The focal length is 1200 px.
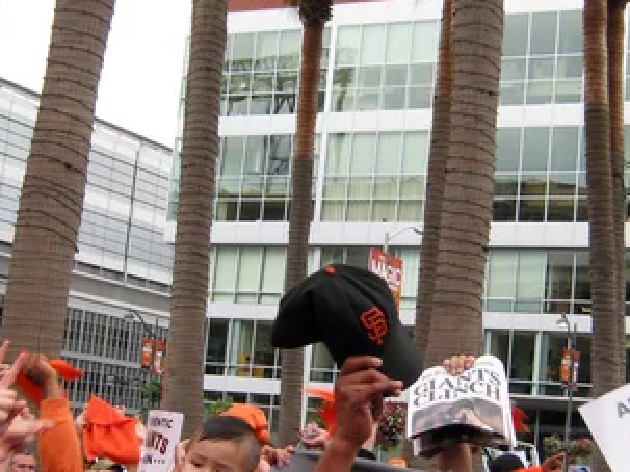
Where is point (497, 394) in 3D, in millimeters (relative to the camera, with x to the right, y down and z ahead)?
(800, 691, 5215)

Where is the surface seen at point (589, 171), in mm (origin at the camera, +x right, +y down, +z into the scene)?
(4424, -1040, 19258)

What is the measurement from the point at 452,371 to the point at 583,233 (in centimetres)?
3822

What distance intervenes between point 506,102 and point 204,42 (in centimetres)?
3131

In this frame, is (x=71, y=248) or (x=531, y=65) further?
(x=531, y=65)

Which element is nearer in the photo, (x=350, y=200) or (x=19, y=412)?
(x=19, y=412)

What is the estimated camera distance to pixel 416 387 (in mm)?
5312

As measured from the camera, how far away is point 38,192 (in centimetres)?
813

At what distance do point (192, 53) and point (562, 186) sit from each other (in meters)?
30.3

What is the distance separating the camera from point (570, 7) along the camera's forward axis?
4452 centimetres

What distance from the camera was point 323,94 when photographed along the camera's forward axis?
48.0 meters

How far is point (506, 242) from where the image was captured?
144 ft

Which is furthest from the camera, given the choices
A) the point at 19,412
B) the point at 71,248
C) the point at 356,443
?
the point at 71,248

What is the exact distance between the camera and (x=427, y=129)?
4531 cm

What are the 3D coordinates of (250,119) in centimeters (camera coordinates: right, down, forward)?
(-258, -468, 4878)

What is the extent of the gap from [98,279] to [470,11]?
6600 cm

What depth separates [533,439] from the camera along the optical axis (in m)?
45.8

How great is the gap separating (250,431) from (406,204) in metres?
41.1

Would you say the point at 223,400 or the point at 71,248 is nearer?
the point at 71,248

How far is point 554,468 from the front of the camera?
8.85m

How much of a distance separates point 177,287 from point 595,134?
805 cm

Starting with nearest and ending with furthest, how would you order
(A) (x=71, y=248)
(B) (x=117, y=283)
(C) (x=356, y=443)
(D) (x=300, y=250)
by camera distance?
(C) (x=356, y=443), (A) (x=71, y=248), (D) (x=300, y=250), (B) (x=117, y=283)

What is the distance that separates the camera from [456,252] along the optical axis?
10.3 metres
